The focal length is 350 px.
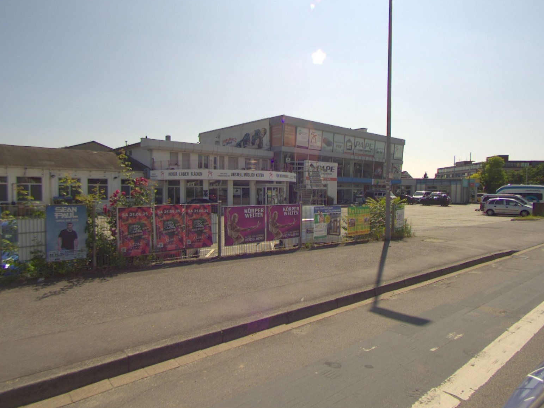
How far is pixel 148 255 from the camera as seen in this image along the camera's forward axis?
21.7 ft

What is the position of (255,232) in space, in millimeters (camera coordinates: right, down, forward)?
(-373, 619, 8041)

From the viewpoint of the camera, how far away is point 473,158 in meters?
67.7

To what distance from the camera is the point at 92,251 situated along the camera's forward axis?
580 centimetres

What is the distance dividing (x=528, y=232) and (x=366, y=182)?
4044cm

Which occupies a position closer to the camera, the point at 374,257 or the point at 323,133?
the point at 374,257

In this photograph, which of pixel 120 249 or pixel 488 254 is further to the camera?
pixel 488 254

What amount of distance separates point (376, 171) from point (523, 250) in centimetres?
4698

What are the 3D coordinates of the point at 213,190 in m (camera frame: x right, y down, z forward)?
(-5.40, -1.15, 31.73)

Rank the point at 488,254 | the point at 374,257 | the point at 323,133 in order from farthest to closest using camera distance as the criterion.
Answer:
the point at 323,133, the point at 488,254, the point at 374,257

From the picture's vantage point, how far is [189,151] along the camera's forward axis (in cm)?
3619

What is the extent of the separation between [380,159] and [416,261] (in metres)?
52.4

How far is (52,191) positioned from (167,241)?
26.8 meters

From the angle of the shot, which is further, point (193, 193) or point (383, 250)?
point (193, 193)

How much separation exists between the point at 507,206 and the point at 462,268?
30.0 metres

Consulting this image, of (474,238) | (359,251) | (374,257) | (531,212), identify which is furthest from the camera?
(531,212)

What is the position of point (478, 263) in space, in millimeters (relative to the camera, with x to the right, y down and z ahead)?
(5146, 1418, 8955)

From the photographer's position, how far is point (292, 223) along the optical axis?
888 centimetres

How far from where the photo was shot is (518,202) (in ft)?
105

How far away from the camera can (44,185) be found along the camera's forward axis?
27.7 metres

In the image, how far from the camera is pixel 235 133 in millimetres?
49169

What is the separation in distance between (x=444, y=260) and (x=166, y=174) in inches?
1055

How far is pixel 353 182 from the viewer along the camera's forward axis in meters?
54.9
